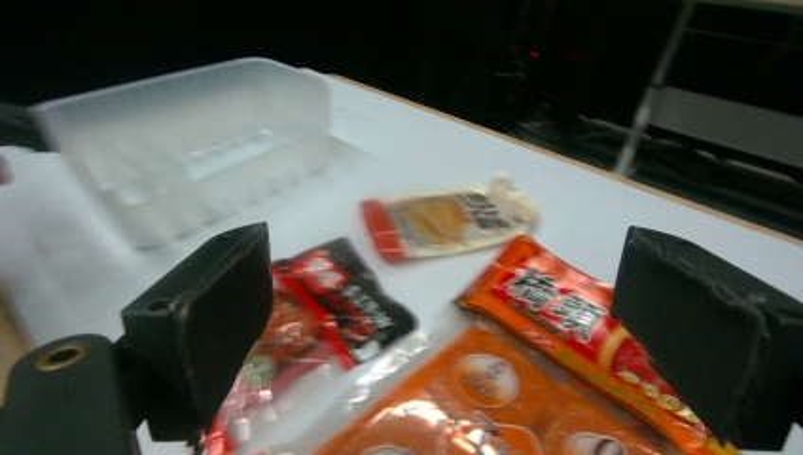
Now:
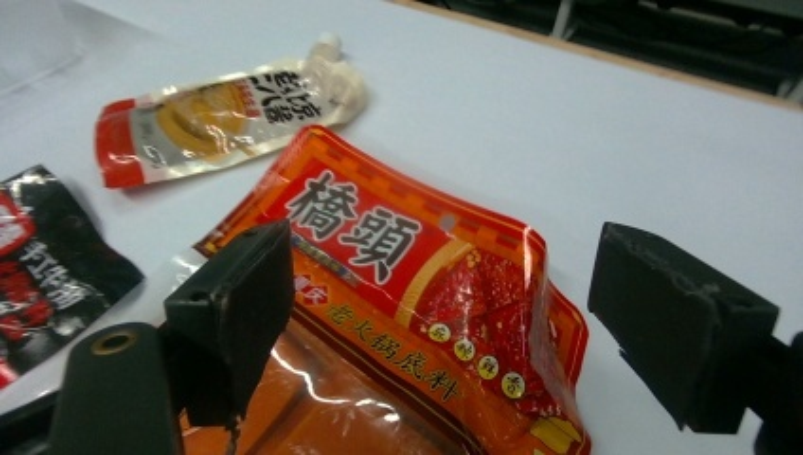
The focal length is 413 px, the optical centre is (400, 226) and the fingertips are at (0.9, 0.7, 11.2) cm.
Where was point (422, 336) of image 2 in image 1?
[620, 378]
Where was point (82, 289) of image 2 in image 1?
[389, 318]
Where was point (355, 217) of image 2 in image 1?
[558, 298]
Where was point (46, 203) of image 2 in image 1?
[349, 261]
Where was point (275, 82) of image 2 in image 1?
[474, 201]
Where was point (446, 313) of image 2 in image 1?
[633, 366]
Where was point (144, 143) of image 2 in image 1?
[403, 231]
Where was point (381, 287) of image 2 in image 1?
[586, 344]
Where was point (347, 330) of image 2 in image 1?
[574, 366]
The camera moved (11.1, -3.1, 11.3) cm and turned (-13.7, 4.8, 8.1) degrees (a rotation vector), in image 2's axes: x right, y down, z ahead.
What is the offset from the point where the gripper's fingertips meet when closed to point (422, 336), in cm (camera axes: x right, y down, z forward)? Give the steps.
Match in image 1: (620, 378)
Lens distortion: small
Corrected for the turn = (620, 378) rotated by (13.7, -4.8, -8.1) degrees = (579, 243)
Disparity in x = 579 - 422 = 157 px
Pixels from centre = 579 - 400 = 179 px
Depth = (focal length · move right - pixels from centre · move ahead) / disparity = (413 · 11.1 - 179 · 11.3) / 157 = (4584.3 - 2022.7) / 157 = 2561.6 / 157 = 16.3 cm
Right of the camera = (x - centre x) · depth / focal length = (422 - 400) · 16.3 / 413 = 0.9 cm
Down from the camera = (y - centre y) · depth / focal length = (336 - 226) · 16.3 / 413 = 4.3 cm
From the fingertips = (right, down, depth) - fingertips = (0.9, 4.3, 16.3) - (0.9, 0.7, 11.2) = (0.0, 3.6, 5.1) cm
Between the fingers? no
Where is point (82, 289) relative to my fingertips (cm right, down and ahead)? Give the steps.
Match in image 1: (389, 318)
Lens distortion: small
Corrected for the turn = (389, 318) rotated by (13.7, -4.8, -8.1) degrees = (361, 221)
Disparity in x = 361 - 82 = 279 px
Pixels from centre = 361 - 400 = -39 px
Depth = (focal length · move right - pixels from centre · move ahead) / disparity = (413 · 11.1 - (-39) · 11.3) / 279 = (4584.3 - (-440.7)) / 279 = 5025 / 279 = 18.0 cm
Right of the camera = (x - centre x) · depth / focal length = (82 - 400) · 18.0 / 413 = -13.9 cm
Down from the camera = (y - centre y) · depth / focal length = (289 - 226) · 18.0 / 413 = 2.7 cm
From the fingertips = (right, down, depth) - fingertips = (-13.9, 2.7, 18.0) - (0.9, 0.7, 11.2) = (-14.8, 2.0, 6.8) cm
Between the fingers? no
